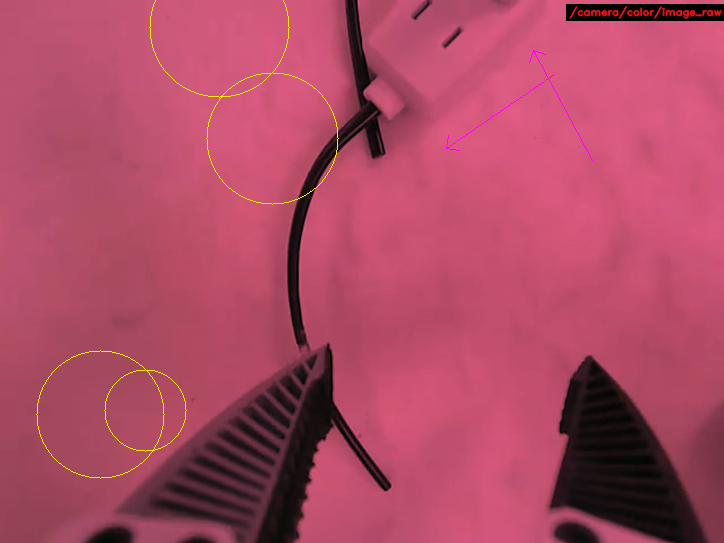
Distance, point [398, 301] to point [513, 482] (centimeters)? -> Roughly 6.3 centimetres.
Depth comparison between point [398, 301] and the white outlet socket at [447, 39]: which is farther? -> Point [398, 301].
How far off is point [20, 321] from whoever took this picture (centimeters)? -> Roughly 17.6 centimetres.
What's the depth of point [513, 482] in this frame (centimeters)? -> Roughly 15.2 centimetres.
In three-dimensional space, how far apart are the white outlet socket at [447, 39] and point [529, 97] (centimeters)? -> Roughly 3.3 centimetres.
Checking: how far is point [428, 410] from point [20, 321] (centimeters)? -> Roughly 14.1 centimetres.
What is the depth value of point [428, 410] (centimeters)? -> Roughly 15.6 centimetres.
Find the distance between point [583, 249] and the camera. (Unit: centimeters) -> Roughly 14.9 centimetres.
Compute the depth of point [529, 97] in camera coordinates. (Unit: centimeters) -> Roughly 15.2 centimetres.
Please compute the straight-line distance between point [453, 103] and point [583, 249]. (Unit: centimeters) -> Roughly 5.8 centimetres.
